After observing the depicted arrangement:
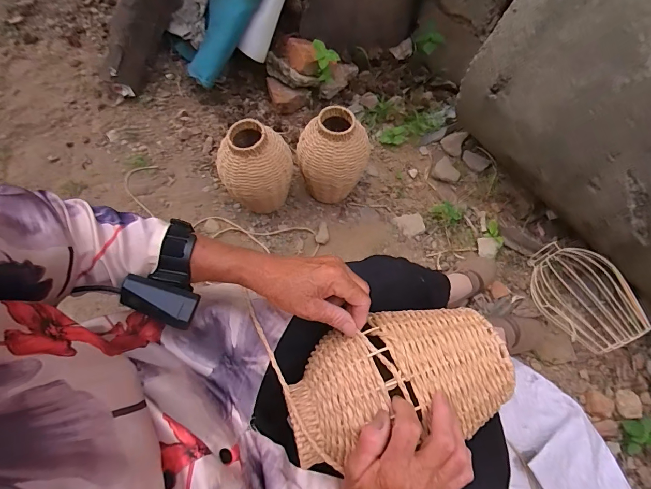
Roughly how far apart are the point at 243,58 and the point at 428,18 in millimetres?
646

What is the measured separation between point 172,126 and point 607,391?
54.12 inches

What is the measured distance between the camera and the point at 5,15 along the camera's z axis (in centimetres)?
131.9

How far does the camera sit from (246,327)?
0.41 m

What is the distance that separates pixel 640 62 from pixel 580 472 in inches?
31.37

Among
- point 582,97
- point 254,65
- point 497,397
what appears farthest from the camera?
point 254,65

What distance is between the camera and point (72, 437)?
205 millimetres

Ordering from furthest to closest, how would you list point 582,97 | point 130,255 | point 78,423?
point 582,97 → point 130,255 → point 78,423

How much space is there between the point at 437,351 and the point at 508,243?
71.6 cm

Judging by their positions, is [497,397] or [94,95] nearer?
[497,397]

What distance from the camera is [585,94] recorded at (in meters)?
0.69

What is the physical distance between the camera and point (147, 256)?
0.34 m

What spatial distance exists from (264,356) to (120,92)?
108.9 centimetres

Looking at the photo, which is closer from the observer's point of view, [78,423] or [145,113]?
[78,423]

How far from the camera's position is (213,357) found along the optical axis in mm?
382

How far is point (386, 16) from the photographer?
1.15m

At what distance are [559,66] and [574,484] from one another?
0.84 metres

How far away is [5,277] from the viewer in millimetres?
246

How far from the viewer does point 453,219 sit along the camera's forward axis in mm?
974

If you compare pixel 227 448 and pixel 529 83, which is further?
pixel 529 83

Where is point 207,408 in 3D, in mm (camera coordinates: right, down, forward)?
(-108, 149, 323)

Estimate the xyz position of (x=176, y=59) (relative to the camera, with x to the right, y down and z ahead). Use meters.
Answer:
(-0.499, -0.618, 1.188)

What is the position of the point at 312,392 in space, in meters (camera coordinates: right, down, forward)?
(-0.014, 0.158, 0.378)
